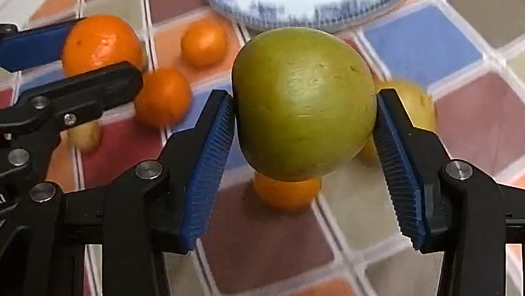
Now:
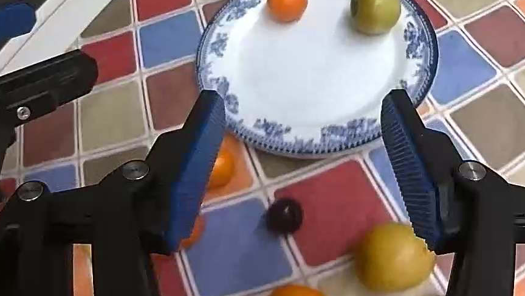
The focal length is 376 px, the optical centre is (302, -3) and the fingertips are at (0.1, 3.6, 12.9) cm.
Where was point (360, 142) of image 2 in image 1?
[352, 15]
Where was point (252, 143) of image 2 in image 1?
[245, 23]
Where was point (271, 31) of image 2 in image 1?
out of view
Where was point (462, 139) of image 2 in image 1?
[458, 21]
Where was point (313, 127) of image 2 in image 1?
[306, 5]
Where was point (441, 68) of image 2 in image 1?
out of view
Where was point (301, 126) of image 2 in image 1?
[294, 4]
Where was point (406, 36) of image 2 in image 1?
out of view
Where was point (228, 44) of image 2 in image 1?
out of view
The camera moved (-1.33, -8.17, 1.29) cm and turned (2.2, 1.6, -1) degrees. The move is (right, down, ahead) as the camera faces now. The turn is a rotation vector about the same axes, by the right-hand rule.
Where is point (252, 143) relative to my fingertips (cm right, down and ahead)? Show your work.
Match in image 1: (245, 23)
Lens distortion: too large to triangulate
Estimated depth ≈ 26.7 cm
Right of the camera ≈ -3.8 cm
Down from the camera ≈ 11.0 cm
From the fingertips = (right, down, depth) - fingertips = (-3.8, 11.0, 26.7) - (0.1, 3.6, 12.9) = (-3.9, 7.4, 13.8) cm
Between the fingers? no
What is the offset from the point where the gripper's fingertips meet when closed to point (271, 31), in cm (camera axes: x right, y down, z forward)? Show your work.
Match in image 1: out of view, so can't triangulate
Estimated depth ≈ 36.6 cm
Right of the camera = (x - centre x) · depth / focal length = (271 - 302) · 36.6 / 376 = -3.0 cm
Down from the camera = (y - centre y) · depth / focal length = (31 - (-3)) · 36.6 / 376 = 3.3 cm
From the fingertips = (right, down, depth) - fingertips = (-3.0, 3.3, 36.6) - (0.1, 3.6, 12.9) = (-3.1, -0.3, 23.7) cm
Between the fingers? no
